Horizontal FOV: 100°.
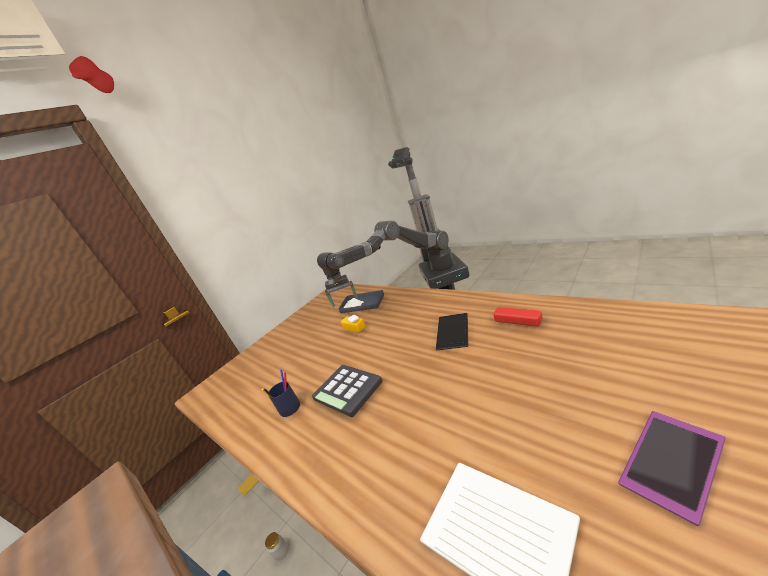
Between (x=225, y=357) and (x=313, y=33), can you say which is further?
(x=313, y=33)

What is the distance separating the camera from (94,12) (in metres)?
1.90

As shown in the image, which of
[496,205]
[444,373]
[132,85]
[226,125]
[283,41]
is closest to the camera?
[444,373]

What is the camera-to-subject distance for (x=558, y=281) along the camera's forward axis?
296.6 cm

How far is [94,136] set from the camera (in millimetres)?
1809

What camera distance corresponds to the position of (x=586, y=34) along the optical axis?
262.4cm

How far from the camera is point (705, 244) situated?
2.76 meters

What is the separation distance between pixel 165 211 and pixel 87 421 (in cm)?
135.3

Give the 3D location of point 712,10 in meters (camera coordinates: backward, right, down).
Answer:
(-2.206, 2.254, -1.904)

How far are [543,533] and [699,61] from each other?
3.38 m

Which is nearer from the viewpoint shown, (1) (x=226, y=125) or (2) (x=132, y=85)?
(2) (x=132, y=85)

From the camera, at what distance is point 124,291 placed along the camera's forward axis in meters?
1.93

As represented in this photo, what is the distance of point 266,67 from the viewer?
2712 millimetres

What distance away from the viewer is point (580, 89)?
2.82m

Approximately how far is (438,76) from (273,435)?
3.73 metres

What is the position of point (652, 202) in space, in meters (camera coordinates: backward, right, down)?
(-2.943, 2.459, -0.783)

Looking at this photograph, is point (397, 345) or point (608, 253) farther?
point (608, 253)

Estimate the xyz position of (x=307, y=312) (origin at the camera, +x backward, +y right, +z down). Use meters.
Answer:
(-2.145, -0.511, 0.163)

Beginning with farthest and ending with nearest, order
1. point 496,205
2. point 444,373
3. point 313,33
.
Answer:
point 496,205 → point 313,33 → point 444,373

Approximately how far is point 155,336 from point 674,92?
13.722ft

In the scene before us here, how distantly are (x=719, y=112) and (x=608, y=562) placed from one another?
10.896 feet

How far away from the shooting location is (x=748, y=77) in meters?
2.26

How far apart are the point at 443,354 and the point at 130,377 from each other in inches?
75.08
